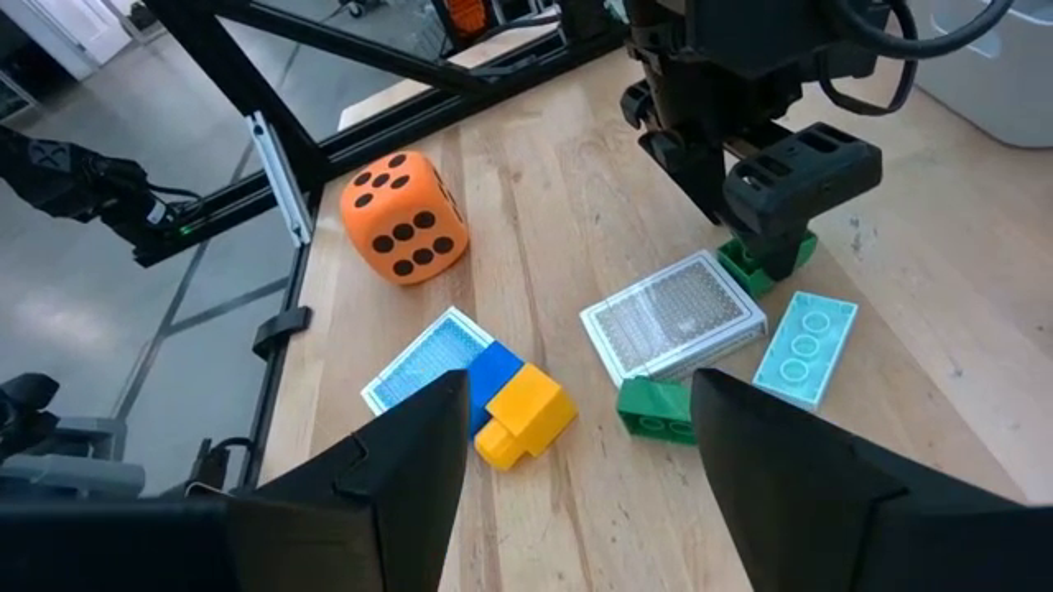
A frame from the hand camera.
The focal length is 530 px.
Q1. In top-left-origin pixel coordinates, would checking whether the y of the orange die at pixel <407, 231> is below the y of the yellow brick at pixel <532, 408> numerically return true?
A1. Yes

Q2. Could a hand that only just wraps around the yellow brick at pixel <532, 408> manage to wrap around the orange die at pixel <407, 231>?
A2. No

